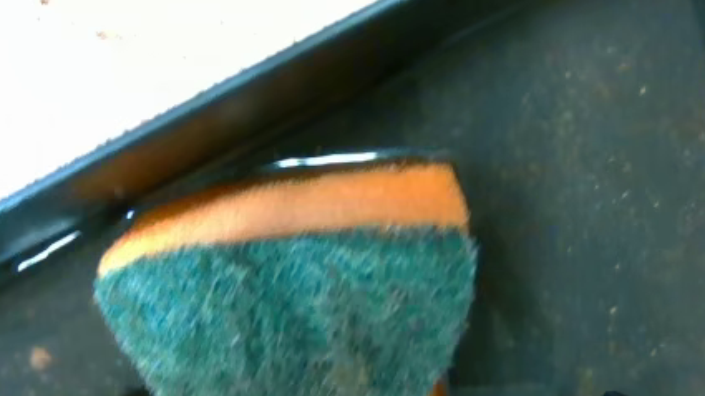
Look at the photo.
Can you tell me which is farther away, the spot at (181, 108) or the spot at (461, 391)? spot at (461, 391)
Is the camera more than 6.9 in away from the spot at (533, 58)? no
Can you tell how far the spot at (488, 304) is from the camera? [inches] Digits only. 4.3
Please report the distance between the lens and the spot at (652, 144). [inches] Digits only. 4.1
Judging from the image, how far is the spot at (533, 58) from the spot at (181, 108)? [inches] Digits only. 2.6
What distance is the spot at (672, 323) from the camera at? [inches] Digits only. 4.4
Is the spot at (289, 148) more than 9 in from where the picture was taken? no
